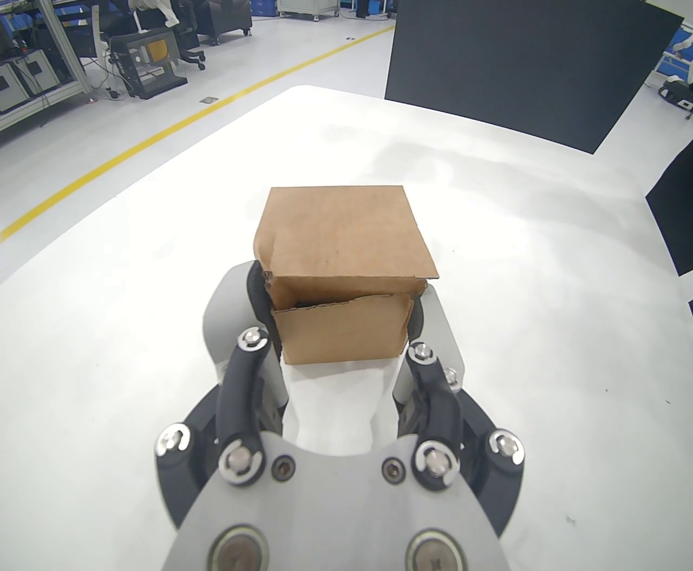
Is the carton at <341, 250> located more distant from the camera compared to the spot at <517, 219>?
Nope
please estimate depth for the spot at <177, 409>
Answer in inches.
It's roughly 6.3 in from the lens.
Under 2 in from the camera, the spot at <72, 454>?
Nope
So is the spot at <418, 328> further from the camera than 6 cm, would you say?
Yep
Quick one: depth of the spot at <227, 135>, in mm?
Around 362 mm.
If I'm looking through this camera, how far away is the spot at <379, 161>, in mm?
About 332 mm from the camera.
